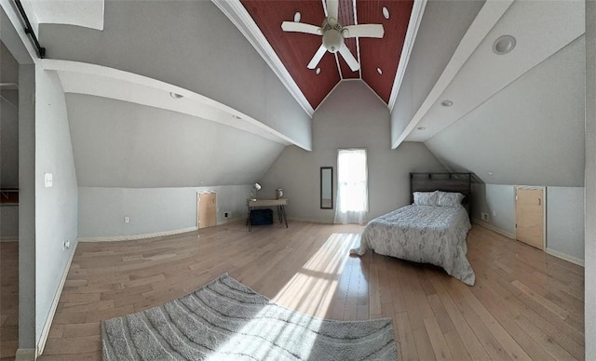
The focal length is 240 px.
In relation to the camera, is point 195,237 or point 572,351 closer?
point 572,351

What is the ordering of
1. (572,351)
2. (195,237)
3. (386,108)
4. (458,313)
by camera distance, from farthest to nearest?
1. (386,108)
2. (195,237)
3. (458,313)
4. (572,351)

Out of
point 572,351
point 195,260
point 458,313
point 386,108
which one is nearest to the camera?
point 572,351

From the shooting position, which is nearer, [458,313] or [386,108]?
[458,313]

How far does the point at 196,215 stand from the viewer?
5.26 meters

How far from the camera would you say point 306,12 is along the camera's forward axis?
2.89 m

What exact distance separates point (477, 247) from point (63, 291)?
5.34m

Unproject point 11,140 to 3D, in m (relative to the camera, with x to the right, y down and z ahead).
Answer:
(-3.81, -0.53, 3.15)

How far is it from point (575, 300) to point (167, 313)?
361 centimetres

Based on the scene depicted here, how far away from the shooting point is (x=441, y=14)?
169 centimetres

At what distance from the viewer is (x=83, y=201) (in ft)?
13.2

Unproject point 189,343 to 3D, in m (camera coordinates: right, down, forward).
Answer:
(-0.78, 1.17, 1.70)

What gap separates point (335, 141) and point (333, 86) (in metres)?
1.40

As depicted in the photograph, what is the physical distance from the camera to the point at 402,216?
3846 mm

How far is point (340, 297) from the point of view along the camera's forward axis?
2344mm

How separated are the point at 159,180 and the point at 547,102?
545cm

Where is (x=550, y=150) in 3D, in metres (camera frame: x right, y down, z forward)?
(2.90, -0.35, 2.72)

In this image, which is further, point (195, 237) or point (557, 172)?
point (195, 237)

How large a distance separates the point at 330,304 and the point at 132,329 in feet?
5.33

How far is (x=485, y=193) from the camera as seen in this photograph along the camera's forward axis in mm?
4988

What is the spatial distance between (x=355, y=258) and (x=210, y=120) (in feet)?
10.4

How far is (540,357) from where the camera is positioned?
1.48 m

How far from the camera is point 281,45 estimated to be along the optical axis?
3182 mm
